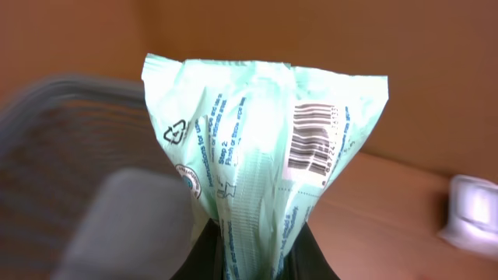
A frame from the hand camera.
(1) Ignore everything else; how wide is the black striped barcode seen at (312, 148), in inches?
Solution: 0.4
